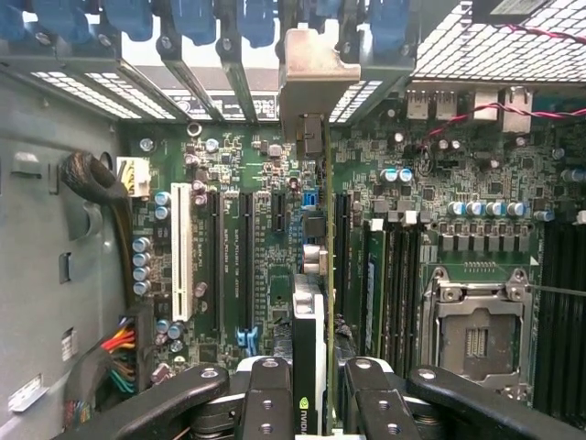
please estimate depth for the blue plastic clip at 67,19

0.109 m

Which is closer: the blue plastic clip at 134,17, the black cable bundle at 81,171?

The blue plastic clip

